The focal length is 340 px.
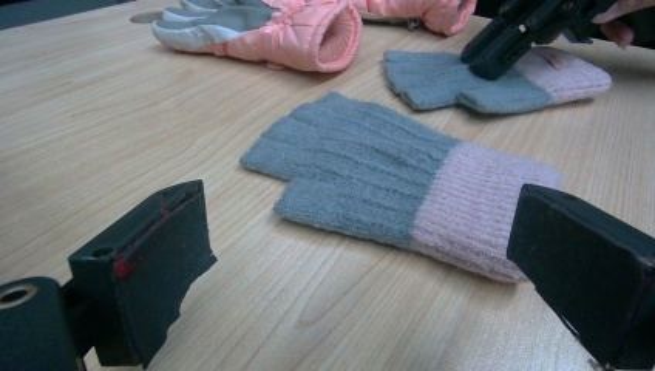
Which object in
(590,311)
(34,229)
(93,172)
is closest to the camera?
(590,311)

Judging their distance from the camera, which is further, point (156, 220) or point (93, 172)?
point (93, 172)

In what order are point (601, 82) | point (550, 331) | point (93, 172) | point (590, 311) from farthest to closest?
point (601, 82)
point (93, 172)
point (550, 331)
point (590, 311)

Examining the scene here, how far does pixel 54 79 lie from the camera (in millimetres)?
278

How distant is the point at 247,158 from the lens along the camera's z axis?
0.192 m

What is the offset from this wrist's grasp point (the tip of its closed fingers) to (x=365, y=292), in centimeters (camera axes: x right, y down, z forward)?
(0.6, 3.6, 2.3)

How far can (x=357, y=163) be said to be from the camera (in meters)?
0.181

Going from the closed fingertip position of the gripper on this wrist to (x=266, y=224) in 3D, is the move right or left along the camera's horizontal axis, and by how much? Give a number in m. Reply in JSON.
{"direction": "left", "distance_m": 0.039}

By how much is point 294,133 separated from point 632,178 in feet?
0.646

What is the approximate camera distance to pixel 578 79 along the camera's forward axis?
0.811 feet

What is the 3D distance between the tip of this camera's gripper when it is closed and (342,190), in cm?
5.4

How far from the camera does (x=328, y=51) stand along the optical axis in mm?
274

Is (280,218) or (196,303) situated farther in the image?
(280,218)

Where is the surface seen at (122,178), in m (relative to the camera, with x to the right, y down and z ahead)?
(-0.115, -0.004, 0.187)

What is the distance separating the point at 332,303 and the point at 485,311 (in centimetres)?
6.0

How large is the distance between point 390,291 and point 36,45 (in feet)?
1.369

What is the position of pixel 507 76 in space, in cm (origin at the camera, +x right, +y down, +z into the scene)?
(14.0, -8.5, 26.0)

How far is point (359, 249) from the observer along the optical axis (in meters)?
0.152

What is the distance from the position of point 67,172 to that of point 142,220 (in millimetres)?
164

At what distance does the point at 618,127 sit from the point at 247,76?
27.9cm

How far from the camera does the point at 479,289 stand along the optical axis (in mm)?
138

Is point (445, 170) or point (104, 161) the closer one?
point (445, 170)

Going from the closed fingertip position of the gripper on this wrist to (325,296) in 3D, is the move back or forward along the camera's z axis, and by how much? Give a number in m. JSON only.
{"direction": "forward", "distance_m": 0.022}

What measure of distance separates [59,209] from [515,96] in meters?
0.290

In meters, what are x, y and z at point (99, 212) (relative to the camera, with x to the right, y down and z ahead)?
(-0.115, 0.013, 0.168)

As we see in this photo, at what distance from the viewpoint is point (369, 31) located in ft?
1.204

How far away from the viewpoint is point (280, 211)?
0.528ft
